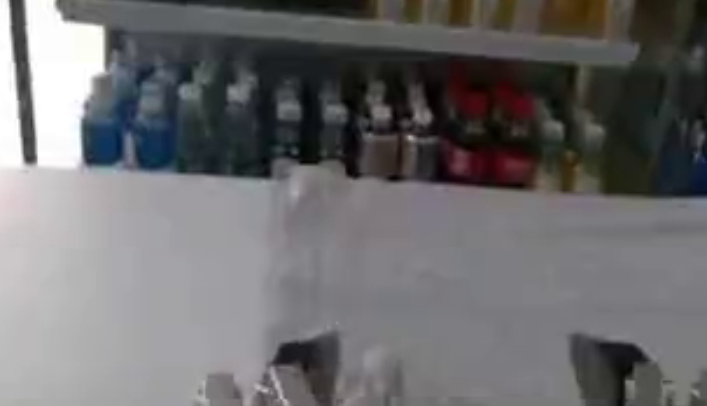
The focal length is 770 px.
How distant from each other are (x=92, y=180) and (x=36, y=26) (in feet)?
5.004

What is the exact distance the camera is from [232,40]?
1378 millimetres

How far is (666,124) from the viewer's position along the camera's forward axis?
113.6 centimetres

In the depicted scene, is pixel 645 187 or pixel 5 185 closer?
pixel 5 185

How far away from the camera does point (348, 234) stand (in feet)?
1.339

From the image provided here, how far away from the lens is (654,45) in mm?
1156

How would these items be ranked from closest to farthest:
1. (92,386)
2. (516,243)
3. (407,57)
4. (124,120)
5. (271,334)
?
(92,386) → (271,334) → (516,243) → (124,120) → (407,57)

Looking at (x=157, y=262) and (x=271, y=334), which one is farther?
(x=157, y=262)

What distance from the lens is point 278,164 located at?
124.3cm

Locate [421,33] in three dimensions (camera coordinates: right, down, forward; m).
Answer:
(0.105, -0.257, 1.153)

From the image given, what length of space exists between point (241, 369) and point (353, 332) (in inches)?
2.02

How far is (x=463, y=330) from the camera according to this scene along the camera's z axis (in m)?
0.338

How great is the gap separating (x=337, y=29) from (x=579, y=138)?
44.5 cm

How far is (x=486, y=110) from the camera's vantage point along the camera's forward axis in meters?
1.249

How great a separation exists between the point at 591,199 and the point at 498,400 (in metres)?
0.208

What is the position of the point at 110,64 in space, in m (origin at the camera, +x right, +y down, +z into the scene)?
(-0.418, -0.243, 1.363)

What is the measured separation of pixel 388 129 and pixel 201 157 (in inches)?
11.78

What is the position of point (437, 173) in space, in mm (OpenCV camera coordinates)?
(143, -50, 1280)

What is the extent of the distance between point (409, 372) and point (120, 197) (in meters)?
0.203

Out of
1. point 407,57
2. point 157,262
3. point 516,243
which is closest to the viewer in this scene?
point 157,262

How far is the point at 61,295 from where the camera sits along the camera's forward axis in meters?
0.344

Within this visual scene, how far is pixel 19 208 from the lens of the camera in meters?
0.409
